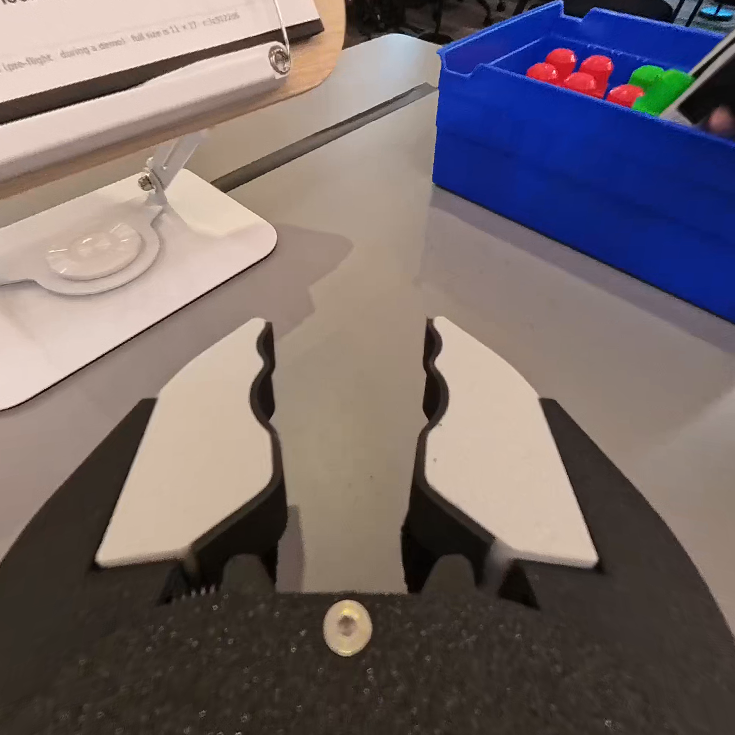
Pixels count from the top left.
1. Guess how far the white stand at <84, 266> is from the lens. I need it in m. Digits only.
0.264
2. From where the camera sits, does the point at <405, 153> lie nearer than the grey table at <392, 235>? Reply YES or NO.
NO
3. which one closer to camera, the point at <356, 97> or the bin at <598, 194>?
bin at <598, 194>
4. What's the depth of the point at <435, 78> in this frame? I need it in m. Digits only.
0.512
